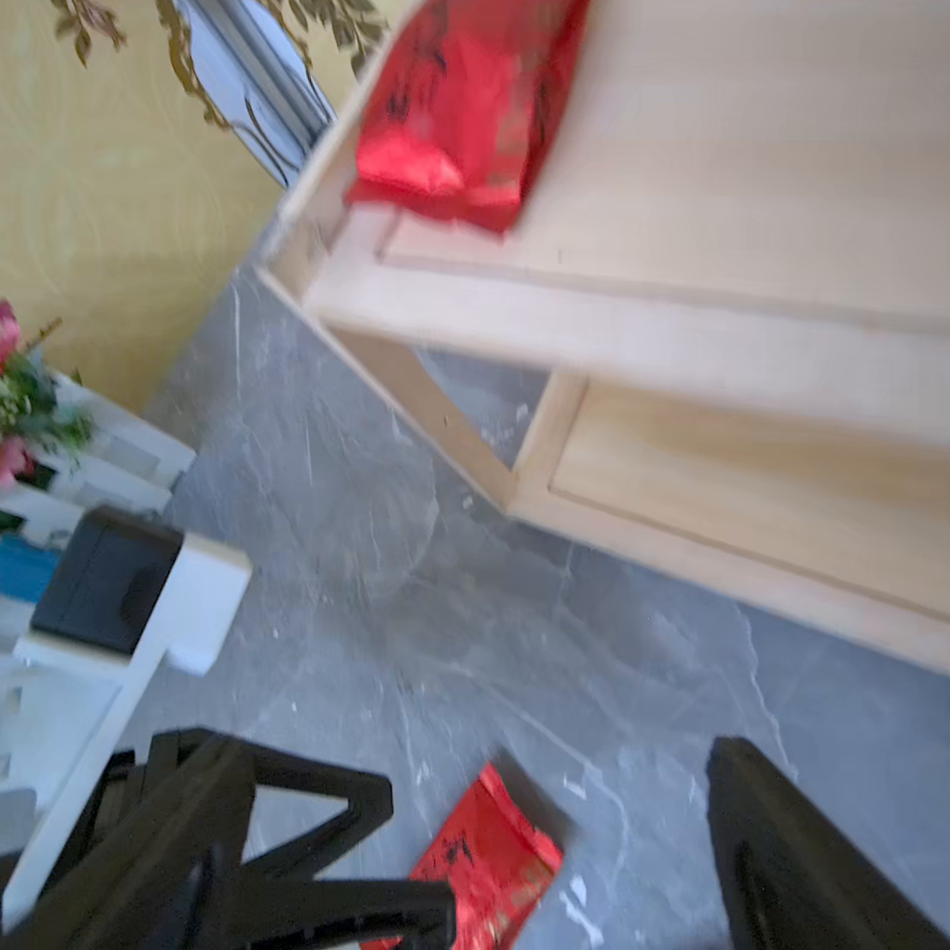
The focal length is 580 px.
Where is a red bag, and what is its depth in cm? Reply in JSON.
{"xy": [464, 107], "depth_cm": 16.8}
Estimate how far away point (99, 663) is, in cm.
14.8
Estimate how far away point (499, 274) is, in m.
0.157
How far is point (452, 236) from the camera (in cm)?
17.1
